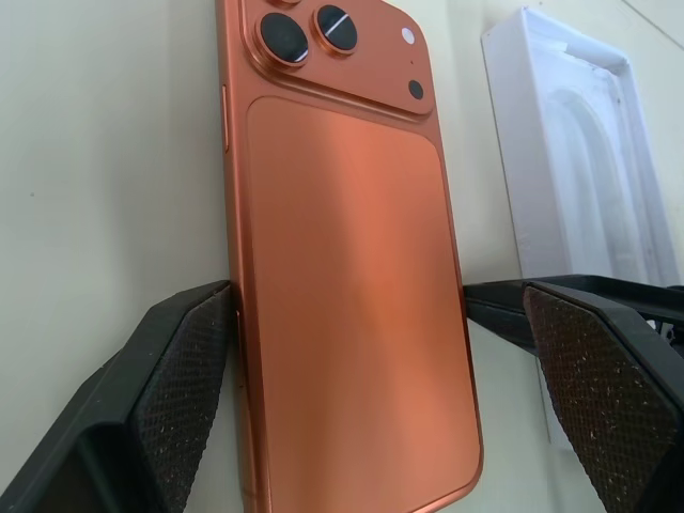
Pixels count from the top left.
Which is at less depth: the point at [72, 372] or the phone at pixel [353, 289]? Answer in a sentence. From the camera's viewpoint, the closer of the point at [72, 372] and the phone at pixel [353, 289] is the point at [72, 372].
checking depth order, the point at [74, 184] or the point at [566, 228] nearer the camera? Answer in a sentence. Looking at the point at [74, 184] and the point at [566, 228], the camera sits closer to the point at [74, 184].
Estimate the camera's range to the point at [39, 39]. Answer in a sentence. Measured from the camera, the point at [39, 39] is 3.7 inches away.
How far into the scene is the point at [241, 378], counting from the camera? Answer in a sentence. The point at [241, 378] appears at a camera distance of 3.6 inches.
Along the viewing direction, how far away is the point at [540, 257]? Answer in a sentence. Relative to the camera, the point at [540, 257] sits at a depth of 6.8 inches.
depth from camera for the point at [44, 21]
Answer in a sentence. The camera is separated from the point at [44, 21] by 3.7 inches.
